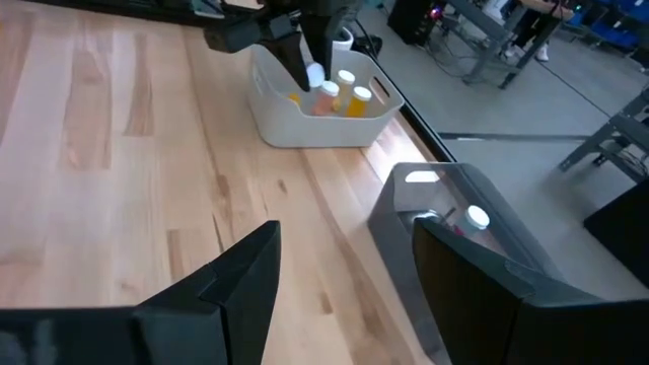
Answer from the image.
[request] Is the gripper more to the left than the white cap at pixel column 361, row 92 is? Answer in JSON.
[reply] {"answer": true}
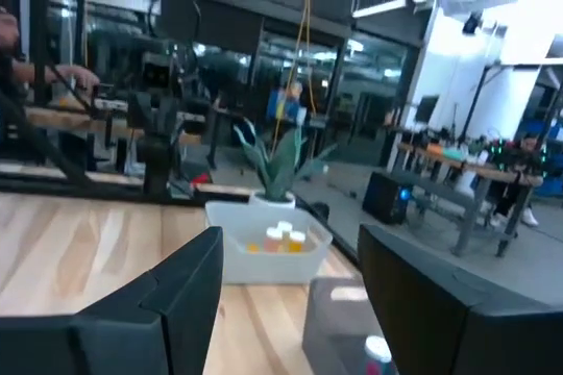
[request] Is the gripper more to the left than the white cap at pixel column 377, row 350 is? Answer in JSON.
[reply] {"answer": true}
